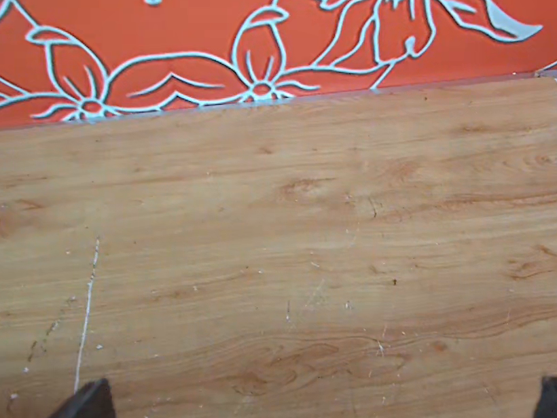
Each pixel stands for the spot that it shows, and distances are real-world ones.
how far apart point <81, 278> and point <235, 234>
approximately 0.144 m
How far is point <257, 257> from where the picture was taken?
approximately 0.447 m
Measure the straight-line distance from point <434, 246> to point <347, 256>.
approximately 0.084 m
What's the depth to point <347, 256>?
approximately 0.434 m
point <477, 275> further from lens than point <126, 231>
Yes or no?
no
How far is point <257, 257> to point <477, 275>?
approximately 0.203 m
